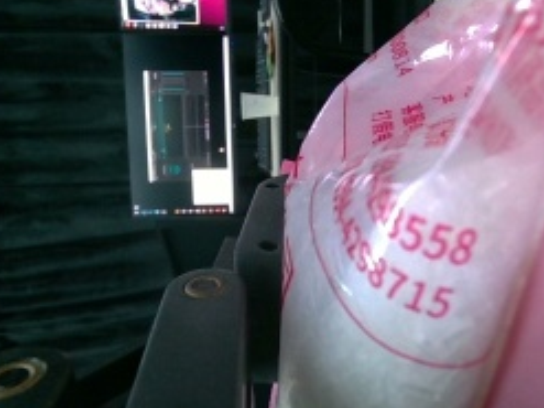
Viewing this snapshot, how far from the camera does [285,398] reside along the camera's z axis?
0.078 metres

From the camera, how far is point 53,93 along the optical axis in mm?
2418

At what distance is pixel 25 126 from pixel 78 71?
0.372 m

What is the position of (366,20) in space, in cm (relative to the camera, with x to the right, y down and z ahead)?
(29.1, -55.7, 144.2)

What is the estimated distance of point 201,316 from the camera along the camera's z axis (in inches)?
2.88

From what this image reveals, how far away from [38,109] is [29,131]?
4.57 inches

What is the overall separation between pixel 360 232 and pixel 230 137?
2.014 meters

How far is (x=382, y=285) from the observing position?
61mm

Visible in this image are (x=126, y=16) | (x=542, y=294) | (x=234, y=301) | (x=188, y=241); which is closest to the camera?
(x=542, y=294)

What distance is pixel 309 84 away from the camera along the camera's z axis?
1840 millimetres

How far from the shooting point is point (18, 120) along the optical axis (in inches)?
96.27

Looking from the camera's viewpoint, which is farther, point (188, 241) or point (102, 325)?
point (102, 325)

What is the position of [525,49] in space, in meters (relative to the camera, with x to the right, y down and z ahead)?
(0.030, -0.018, 0.054)

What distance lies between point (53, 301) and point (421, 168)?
2807 mm

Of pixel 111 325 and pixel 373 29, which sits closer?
pixel 373 29

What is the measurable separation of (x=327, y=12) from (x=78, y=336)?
214.0 cm

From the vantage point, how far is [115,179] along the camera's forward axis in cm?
247.3

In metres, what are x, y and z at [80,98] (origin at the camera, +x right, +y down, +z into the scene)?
(-0.903, -0.504, 2.416)

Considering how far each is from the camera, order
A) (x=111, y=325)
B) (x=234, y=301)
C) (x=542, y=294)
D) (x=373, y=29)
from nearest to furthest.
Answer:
(x=542, y=294)
(x=234, y=301)
(x=373, y=29)
(x=111, y=325)

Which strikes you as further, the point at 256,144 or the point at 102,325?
the point at 102,325

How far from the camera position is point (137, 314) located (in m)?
2.578

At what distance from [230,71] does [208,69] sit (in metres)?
0.090

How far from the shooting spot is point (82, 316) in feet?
8.509
